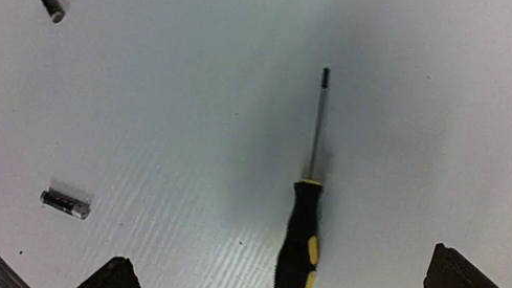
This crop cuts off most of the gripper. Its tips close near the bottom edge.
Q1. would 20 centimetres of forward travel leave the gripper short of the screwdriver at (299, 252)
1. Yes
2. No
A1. 2.

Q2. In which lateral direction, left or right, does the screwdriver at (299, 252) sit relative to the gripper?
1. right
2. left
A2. 1.

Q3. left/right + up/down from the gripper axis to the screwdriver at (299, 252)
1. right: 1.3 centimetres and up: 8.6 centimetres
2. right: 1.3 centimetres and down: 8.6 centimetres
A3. 2.

